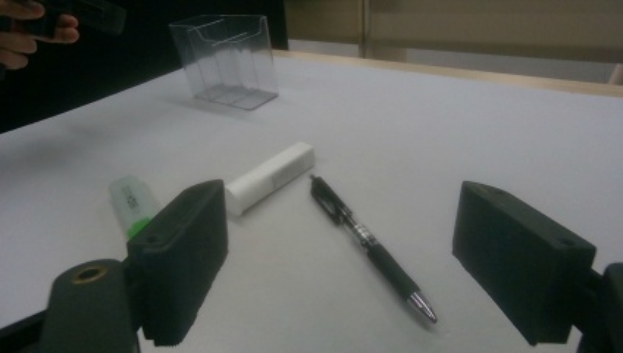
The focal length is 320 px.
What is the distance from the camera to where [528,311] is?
0.231 feet

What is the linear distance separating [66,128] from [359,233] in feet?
1.414

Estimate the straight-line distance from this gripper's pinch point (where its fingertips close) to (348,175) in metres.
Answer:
0.168

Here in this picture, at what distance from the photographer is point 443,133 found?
1.045 ft

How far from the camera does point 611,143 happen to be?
27.6 cm

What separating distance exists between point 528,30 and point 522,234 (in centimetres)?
172.8

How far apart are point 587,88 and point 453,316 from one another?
1.345 ft

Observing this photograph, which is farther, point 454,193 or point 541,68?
point 541,68

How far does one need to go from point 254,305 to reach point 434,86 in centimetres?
35.7

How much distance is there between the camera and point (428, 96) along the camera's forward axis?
0.391 meters

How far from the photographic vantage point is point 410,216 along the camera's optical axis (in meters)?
0.231

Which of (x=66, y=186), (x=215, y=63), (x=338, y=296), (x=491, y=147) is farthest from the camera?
(x=215, y=63)

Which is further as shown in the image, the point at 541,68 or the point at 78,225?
the point at 541,68

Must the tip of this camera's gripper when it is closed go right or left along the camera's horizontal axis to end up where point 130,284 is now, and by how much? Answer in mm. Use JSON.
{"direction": "left", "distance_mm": 44}

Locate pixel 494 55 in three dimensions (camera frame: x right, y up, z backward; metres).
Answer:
(0.870, 0.575, -1.505)

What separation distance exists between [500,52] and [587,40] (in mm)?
307

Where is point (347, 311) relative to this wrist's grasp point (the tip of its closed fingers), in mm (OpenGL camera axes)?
(12, -69, -66)

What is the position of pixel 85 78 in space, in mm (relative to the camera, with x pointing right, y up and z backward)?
(-607, 264, -854)

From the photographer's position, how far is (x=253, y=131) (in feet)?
1.201

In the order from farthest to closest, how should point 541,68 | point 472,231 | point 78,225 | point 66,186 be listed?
point 541,68 > point 66,186 > point 78,225 > point 472,231

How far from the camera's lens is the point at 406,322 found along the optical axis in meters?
0.169

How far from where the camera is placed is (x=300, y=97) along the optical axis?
430 mm

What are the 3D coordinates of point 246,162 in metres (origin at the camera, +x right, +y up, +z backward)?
(-0.064, 0.014, -0.314)

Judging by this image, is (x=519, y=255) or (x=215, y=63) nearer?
(x=519, y=255)

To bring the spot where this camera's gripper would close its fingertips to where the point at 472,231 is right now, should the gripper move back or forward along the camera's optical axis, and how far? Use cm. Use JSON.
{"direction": "back", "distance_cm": 2.3}

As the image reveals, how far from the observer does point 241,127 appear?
0.376m

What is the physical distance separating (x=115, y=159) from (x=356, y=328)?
0.312 meters
